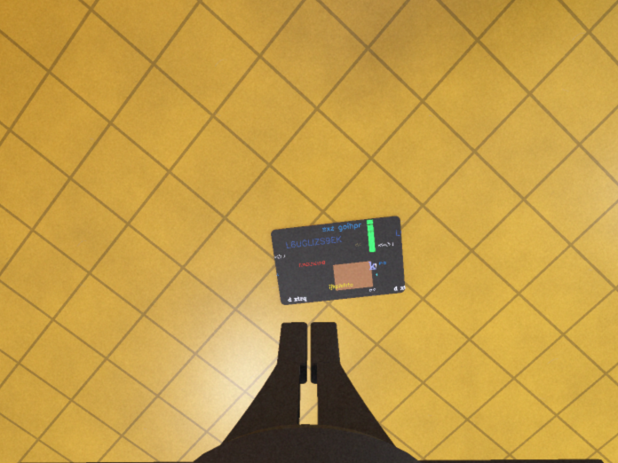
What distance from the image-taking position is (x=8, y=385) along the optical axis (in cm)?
28.0

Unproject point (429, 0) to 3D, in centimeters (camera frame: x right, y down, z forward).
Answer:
(7.0, -13.5, 21.9)

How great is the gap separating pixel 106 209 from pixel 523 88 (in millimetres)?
275

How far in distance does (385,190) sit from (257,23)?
0.13m

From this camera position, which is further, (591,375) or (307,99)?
(591,375)

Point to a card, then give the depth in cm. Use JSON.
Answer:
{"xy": [339, 260], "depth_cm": 25.4}

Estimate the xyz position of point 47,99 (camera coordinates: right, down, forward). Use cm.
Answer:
(-16.3, -8.2, 23.5)

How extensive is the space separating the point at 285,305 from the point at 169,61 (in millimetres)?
173

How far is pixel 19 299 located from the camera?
26.5cm

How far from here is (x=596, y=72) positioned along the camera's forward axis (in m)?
0.23

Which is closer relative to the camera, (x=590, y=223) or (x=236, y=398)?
(x=590, y=223)

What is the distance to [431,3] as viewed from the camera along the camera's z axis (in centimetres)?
21.9

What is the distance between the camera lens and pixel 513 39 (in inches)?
8.77

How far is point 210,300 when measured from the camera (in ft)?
0.86

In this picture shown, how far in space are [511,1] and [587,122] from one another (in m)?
0.09

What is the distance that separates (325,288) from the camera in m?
0.26

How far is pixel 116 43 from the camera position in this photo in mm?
227

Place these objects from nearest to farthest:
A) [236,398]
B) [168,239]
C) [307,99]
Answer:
[307,99], [168,239], [236,398]
